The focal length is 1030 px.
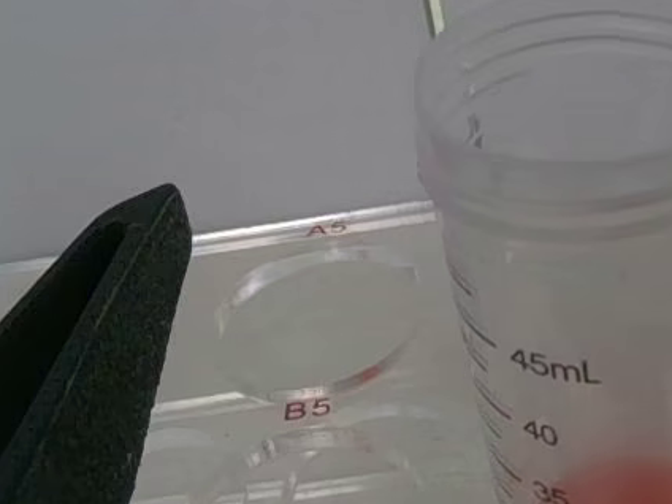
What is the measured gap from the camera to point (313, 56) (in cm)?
25.8

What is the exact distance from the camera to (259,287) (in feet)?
0.873

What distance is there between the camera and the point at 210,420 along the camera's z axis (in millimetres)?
231

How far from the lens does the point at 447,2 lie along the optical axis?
246 millimetres

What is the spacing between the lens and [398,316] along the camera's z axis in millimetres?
244

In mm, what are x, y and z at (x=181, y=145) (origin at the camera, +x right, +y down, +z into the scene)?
(-39, -28, 278)

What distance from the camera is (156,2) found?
252 millimetres

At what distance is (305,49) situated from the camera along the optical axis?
0.257 metres

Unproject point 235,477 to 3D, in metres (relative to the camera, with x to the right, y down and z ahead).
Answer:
(-0.019, 0.046, 0.216)

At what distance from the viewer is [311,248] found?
0.275 meters

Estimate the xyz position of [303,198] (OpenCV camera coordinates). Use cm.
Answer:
(-0.7, -1.5, 28.6)

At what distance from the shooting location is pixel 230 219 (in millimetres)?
292
